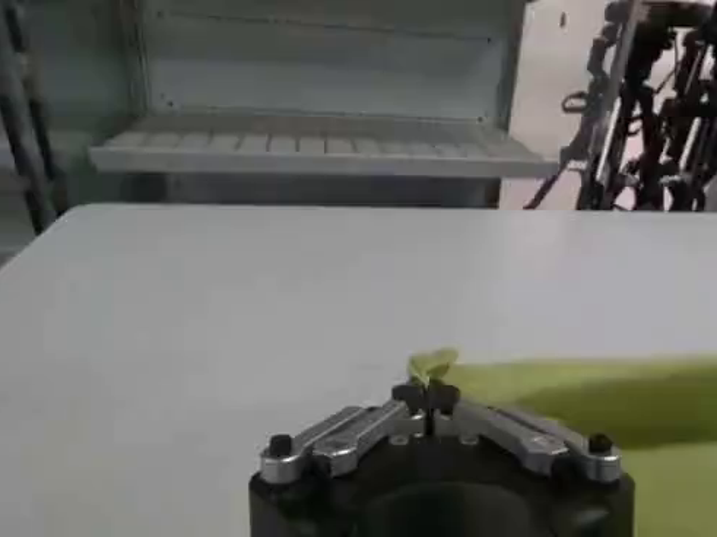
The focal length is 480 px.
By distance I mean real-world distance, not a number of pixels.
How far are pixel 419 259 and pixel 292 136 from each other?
0.711 m

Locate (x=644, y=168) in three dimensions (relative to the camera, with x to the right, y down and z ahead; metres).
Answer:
(0.658, -0.230, 1.056)

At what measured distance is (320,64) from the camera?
47.03 inches

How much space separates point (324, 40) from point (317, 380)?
3.558 ft

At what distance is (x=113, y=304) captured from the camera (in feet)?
1.113

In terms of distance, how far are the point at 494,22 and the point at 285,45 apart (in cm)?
52.3

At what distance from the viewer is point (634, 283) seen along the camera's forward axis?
15.61 inches

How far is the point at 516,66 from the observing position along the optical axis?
122.9 centimetres

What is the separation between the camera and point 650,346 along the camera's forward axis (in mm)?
313

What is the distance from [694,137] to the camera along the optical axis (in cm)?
120.1

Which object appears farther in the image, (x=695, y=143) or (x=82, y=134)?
(x=695, y=143)

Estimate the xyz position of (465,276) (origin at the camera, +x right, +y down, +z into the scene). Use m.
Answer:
(0.089, 0.007, 0.395)

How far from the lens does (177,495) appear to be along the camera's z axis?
0.208 m

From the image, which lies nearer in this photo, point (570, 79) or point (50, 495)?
point (50, 495)

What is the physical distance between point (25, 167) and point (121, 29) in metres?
0.469

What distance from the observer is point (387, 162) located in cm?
95.9

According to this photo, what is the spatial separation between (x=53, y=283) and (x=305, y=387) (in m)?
0.215

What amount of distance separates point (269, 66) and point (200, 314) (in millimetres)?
1003

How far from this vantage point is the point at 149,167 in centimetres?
91.0

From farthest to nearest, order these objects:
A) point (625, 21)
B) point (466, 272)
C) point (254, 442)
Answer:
point (625, 21) → point (466, 272) → point (254, 442)

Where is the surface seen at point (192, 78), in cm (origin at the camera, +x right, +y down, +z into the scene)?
(-39.2, -45.2, 117.9)

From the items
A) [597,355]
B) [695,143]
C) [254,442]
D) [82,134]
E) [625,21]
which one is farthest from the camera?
[695,143]

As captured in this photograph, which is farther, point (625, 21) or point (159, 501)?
point (625, 21)
